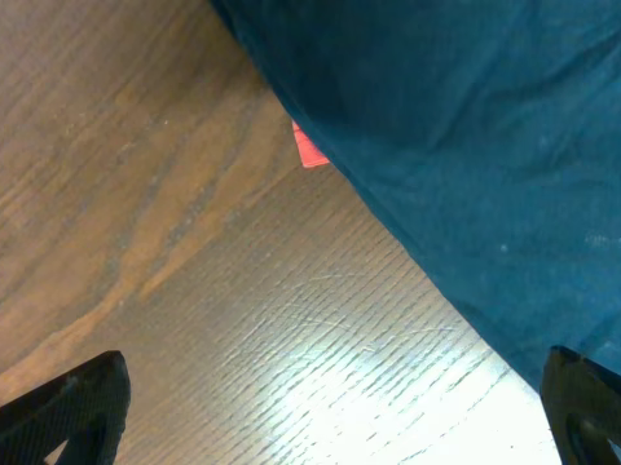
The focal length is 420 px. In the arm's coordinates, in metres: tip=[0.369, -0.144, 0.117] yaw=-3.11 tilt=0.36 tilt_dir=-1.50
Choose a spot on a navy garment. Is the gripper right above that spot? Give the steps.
Navy garment: at (529, 123)
Going straight down, the gripper lands at: (336, 280)
Error right in the picture ≈ 0.094 m
Error up in the picture ≈ 0.079 m
Picture right, in the arm's axes = (cos(yaw), sin(yaw)) = (cos(-3.11), sin(-3.11)) = (-1.000, -0.032)
Picture up, in the arm's axes = (-sin(yaw), cos(yaw)) = (0.032, -1.000)
Move = error right * picture right + error up * picture up = 0.094 * (-1.000, -0.032) + 0.079 * (0.032, -1.000) = (-0.091, -0.082) m
Goal = tip + move = (0.369, -0.144) + (-0.091, -0.082) = (0.278, -0.226) m
Length of the move = sqrt((-0.091)^2 + (-0.082)^2) = 0.122 m
Lined up (within 0.02 m)? 0.122 >= 0.02, so no
